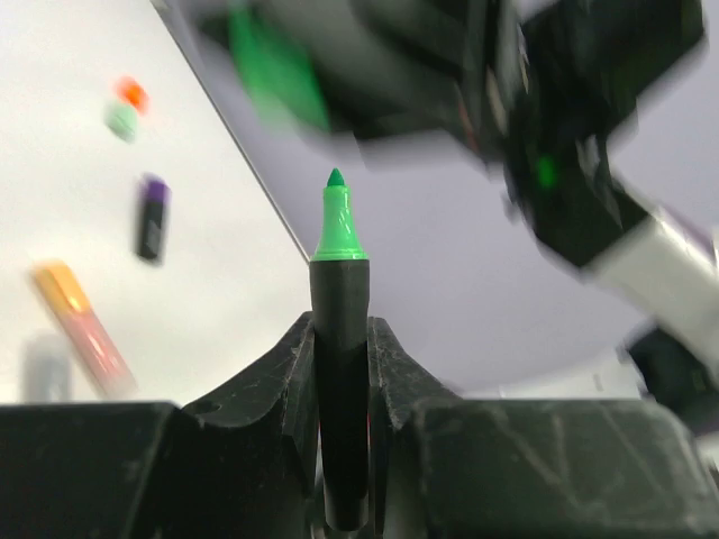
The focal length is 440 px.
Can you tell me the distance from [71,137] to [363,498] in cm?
46.1

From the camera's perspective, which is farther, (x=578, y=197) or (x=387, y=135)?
(x=578, y=197)

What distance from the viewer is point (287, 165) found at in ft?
2.494

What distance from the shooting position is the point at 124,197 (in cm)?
44.7

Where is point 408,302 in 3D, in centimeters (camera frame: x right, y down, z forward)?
(7.8, 4.6, 75.8)

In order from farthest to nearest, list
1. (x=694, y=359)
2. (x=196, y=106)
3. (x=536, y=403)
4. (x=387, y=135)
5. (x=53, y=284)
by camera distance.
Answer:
(x=196, y=106) → (x=694, y=359) → (x=53, y=284) → (x=387, y=135) → (x=536, y=403)

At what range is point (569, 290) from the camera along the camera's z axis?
2.224ft

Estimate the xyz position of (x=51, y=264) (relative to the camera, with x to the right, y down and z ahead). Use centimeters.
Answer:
(-23.6, -0.9, 33.0)

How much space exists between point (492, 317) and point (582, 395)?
31.3 cm

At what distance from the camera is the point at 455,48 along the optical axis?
0.143 meters

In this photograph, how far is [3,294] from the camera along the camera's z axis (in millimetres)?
306

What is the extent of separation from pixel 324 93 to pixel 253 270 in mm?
470

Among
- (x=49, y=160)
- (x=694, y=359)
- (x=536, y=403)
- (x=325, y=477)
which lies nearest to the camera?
(x=536, y=403)

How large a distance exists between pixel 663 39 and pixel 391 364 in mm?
213

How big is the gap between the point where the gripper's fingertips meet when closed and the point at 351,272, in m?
0.039

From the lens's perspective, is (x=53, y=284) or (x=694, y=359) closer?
(x=53, y=284)

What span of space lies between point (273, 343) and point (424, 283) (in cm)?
30.3

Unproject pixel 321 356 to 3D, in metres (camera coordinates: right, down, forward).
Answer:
(-0.011, 0.022, 0.118)

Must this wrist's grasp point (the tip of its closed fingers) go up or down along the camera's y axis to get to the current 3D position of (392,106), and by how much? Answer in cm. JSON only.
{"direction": "up", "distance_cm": 7.0}

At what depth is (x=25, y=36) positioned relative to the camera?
440mm

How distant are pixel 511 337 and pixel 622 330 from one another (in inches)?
6.50

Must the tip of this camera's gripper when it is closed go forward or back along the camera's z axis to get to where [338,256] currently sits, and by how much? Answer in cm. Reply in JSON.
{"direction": "back", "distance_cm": 3.5}

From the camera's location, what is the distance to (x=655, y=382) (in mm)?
378

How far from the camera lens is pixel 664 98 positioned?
1.837 ft

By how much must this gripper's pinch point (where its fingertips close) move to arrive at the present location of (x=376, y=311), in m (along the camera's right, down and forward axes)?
(0.031, 0.047, 0.628)

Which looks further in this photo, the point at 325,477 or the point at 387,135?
the point at 387,135

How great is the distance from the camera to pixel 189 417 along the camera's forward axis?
0.040m
